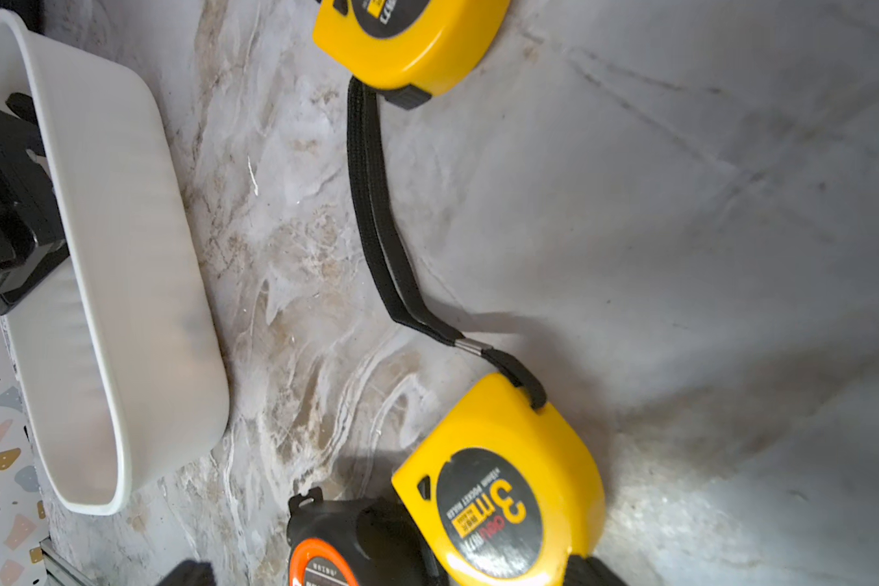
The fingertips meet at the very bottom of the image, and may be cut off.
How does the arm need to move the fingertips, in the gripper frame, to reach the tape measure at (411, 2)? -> 0.4 cm right, 10.9 cm up and 7.8 cm forward from the fingertips.
